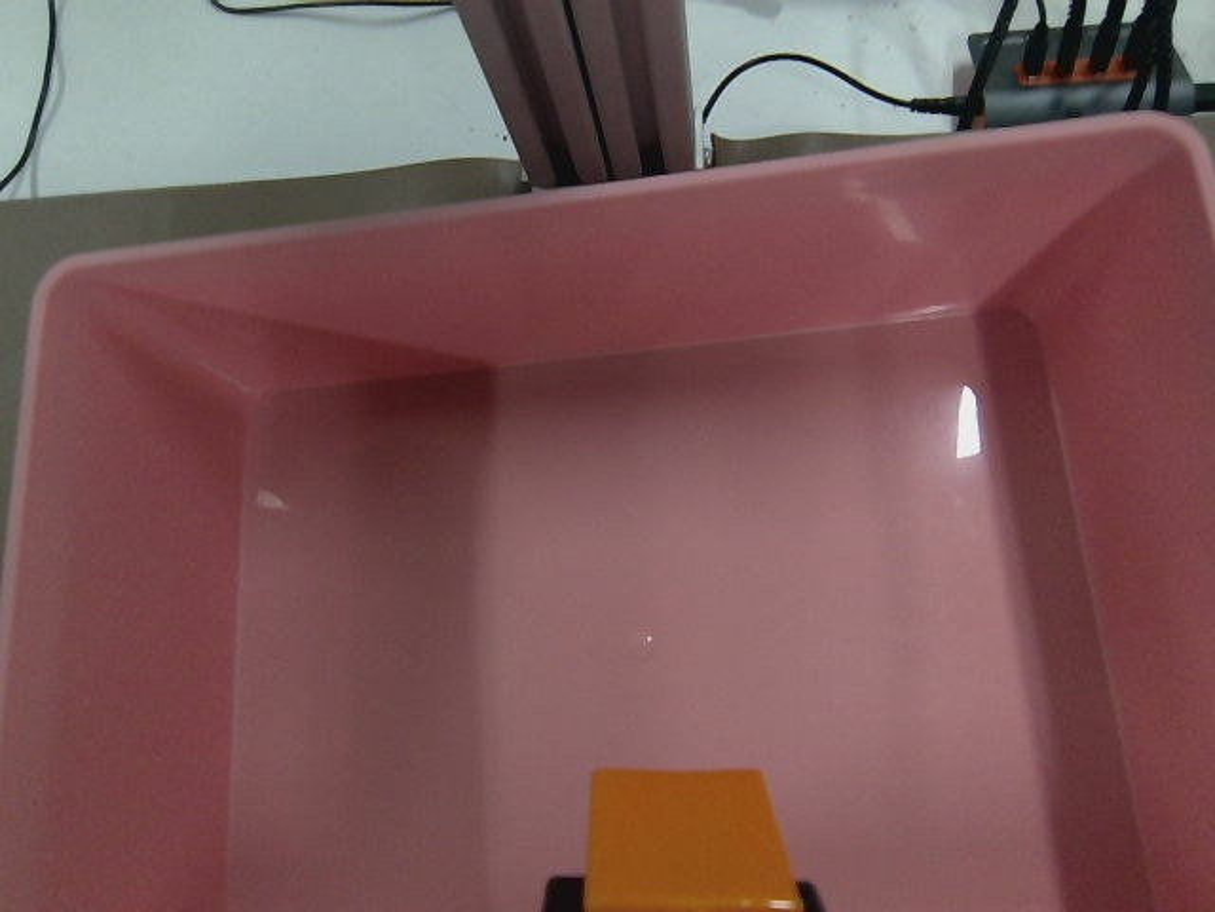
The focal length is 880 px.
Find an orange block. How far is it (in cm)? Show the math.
Position in the image: (680, 840)
Edges: (589, 840), (781, 840)
Apparent size = 781 − 589 = 192 px
Physical size ≈ 3.0 cm
Distance = focal length × physical size / apparent size = 880 × 3.0 / 192 = 13.8 cm
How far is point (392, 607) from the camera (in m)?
0.320
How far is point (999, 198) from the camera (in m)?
0.251
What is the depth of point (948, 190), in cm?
24.5
